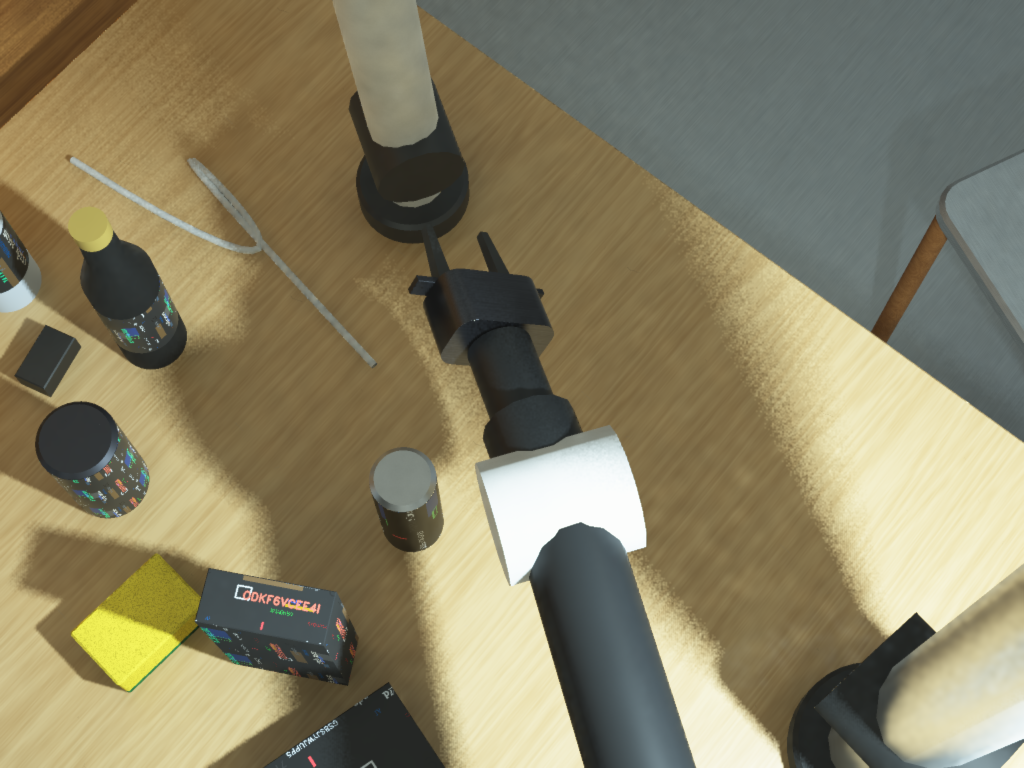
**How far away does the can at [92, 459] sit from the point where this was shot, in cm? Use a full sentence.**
In this image, the depth of the can at [92, 459] is roughly 125 centimeters.

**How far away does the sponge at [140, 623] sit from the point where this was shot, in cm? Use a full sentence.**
In this image, the depth of the sponge at [140, 623] is roughly 128 centimeters.

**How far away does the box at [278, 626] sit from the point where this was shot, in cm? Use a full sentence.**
In this image, the depth of the box at [278, 626] is roughly 115 centimeters.

